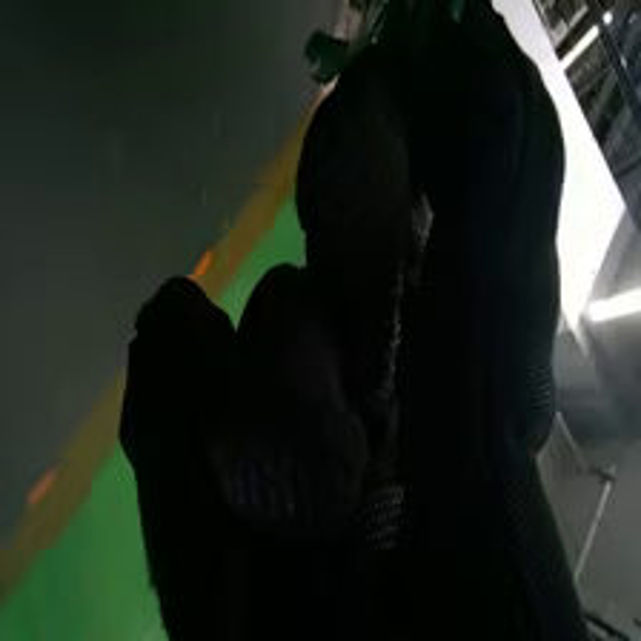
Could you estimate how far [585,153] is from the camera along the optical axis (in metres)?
2.237

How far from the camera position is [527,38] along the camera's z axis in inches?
86.26
